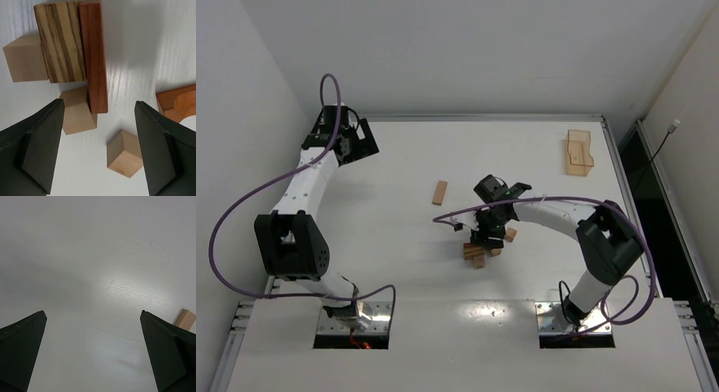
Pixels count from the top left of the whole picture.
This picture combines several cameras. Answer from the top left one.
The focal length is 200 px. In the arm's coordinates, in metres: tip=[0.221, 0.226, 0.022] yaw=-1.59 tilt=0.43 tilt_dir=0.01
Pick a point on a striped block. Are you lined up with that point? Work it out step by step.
Striped block: at (60, 42)
Spot straight below the gripper: (97, 99)
Error right in the image ≈ -0.026 m
Error up in the image ≈ 0.048 m
Image right, in the arm's axes = (cos(yaw), sin(yaw)) = (cos(-1.59), sin(-1.59)) = (-0.019, -1.000)
Image up, in the arm's axes = (-sin(yaw), cos(yaw)) = (1.000, -0.019)
Move = error right × image right + error up × image up = -0.026 × (-0.019, -1.000) + 0.048 × (1.000, -0.019) = (0.048, 0.025) m
New position = tip + move = (0.221, 0.226) + (0.048, 0.025) = (0.269, 0.251) m
Length of the move = √(0.048² + 0.025²) = 0.054 m
Lined up (within 0.02 m)? 0.054 ≥ 0.02, so no
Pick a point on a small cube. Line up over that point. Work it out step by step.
Small cube: at (123, 153)
Spot straight below the gripper: (97, 99)
Error right in the image ≈ 0.024 m
Error up in the image ≈ -0.063 m
Image right, in the arm's axes = (cos(yaw), sin(yaw)) = (cos(-1.59), sin(-1.59)) = (-0.019, -1.000)
Image up, in the arm's axes = (-sin(yaw), cos(yaw)) = (1.000, -0.019)
Move = error right × image right + error up × image up = 0.024 × (-0.019, -1.000) + (-0.063) × (1.000, -0.019) = (-0.063, -0.023) m
New position = tip + move = (0.221, 0.226) + (-0.063, -0.023) = (0.158, 0.203) m
Length of the move = √((-0.063)² + (-0.023)²) = 0.067 m
Already lined up (within 0.02 m)? 0.067 ≥ 0.02, so no
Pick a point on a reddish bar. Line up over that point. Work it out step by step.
Reddish bar: at (92, 57)
Spot straight below the gripper: (97, 99)
Error right in the image ≈ -0.003 m
Error up in the image ≈ 0.036 m
Image right, in the arm's axes = (cos(yaw), sin(yaw)) = (cos(-1.59), sin(-1.59)) = (-0.019, -1.000)
Image up, in the arm's axes = (-sin(yaw), cos(yaw)) = (1.000, -0.019)
Move = error right × image right + error up × image up = -0.003 × (-0.019, -1.000) + 0.036 × (1.000, -0.019) = (0.036, 0.002) m
New position = tip + move = (0.221, 0.226) + (0.036, 0.002) = (0.257, 0.228) m
Length of the move = √(0.036² + 0.002²) = 0.036 m
Already lined up (within 0.02 m)? 0.036 ≥ 0.02, so no
